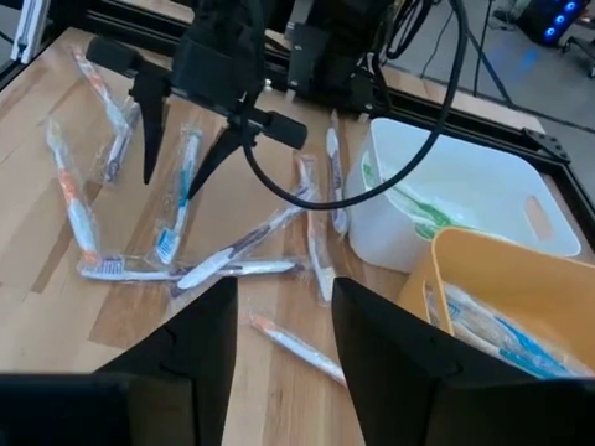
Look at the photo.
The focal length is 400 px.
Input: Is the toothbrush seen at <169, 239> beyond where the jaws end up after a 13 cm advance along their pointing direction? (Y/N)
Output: Y.
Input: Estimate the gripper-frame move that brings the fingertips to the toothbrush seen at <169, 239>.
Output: Left: 7.9 cm, down: 7.8 cm, forward: 22.3 cm.
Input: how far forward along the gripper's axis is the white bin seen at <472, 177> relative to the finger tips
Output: Around 35.2 cm.
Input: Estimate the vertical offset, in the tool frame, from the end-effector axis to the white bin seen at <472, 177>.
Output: Down: 5.5 cm.
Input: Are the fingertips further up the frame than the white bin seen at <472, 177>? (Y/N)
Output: N.
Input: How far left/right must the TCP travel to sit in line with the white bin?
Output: Right: 24.6 cm.
